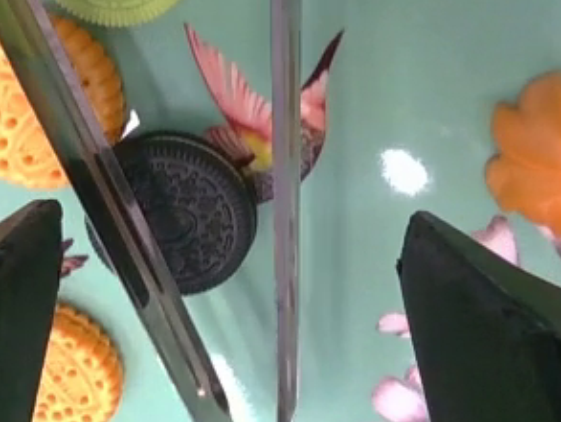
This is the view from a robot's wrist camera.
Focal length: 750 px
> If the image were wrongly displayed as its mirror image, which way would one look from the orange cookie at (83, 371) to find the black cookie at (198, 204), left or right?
Left.
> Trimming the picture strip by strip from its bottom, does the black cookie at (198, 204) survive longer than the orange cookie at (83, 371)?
Yes.
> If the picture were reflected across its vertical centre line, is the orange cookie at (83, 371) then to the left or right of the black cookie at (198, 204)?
Right.
